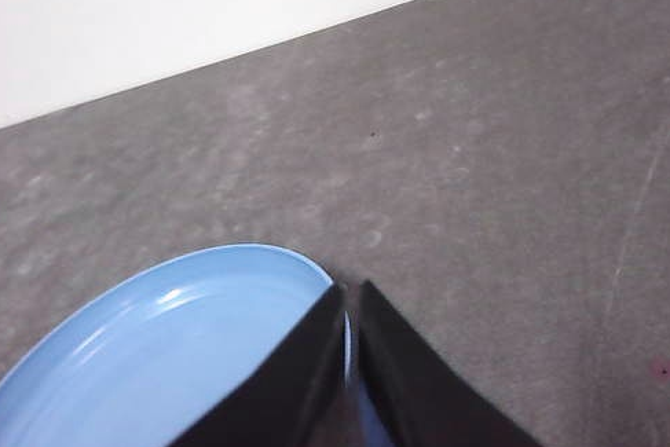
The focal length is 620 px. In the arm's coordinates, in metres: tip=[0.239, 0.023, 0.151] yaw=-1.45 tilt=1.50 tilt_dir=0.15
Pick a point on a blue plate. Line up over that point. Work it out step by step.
Blue plate: at (160, 378)
Where the gripper would land: below the picture
Error right in the picture: about -0.152 m
Error up in the picture: about 0.140 m
Picture right, in the arm's axes = (cos(yaw), sin(yaw)) = (cos(-1.45), sin(-1.45)) = (0.121, -0.993)
Picture up, in the arm's axes = (-sin(yaw), cos(yaw)) = (0.993, 0.121)
Move = error right * picture right + error up * picture up = -0.152 * (0.121, -0.993) + 0.140 * (0.993, 0.121) = (0.121, 0.168) m
Target = tip + move = (0.239, 0.023) + (0.121, 0.168) = (0.360, 0.191) m
Length of the move = sqrt(0.121^2 + 0.168^2) = 0.207 m
Lined up already (within 0.02 m)? 0.207 >= 0.02, so no
